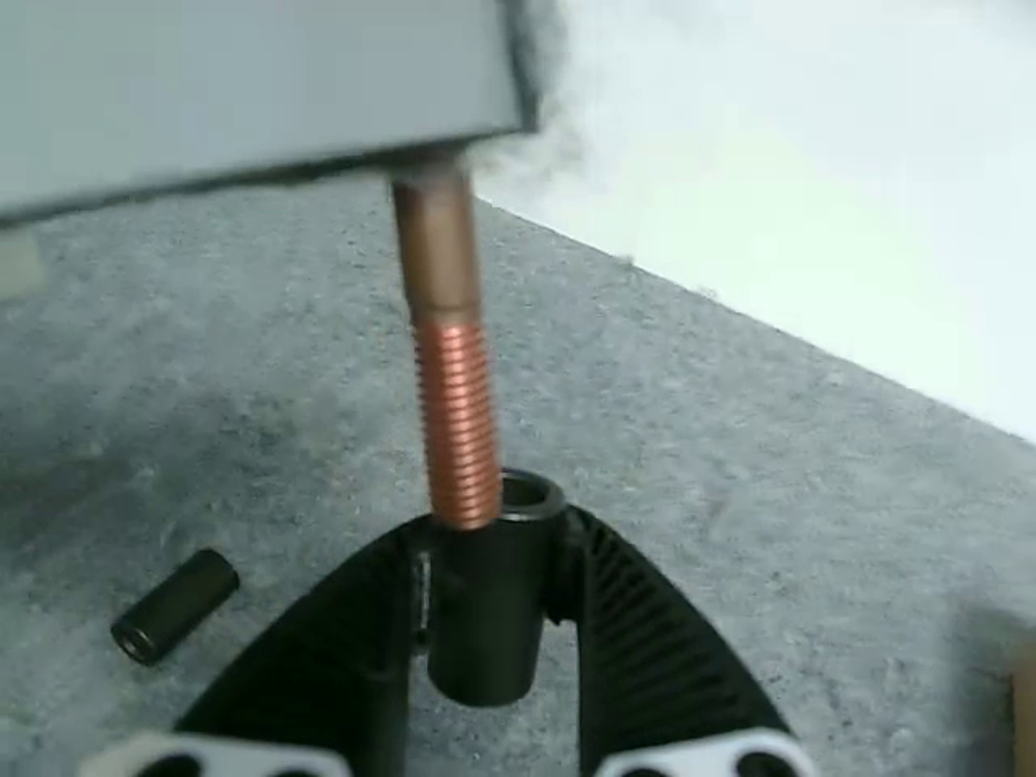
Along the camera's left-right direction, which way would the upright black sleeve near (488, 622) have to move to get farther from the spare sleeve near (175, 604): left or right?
right
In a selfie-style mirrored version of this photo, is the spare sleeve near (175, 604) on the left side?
no
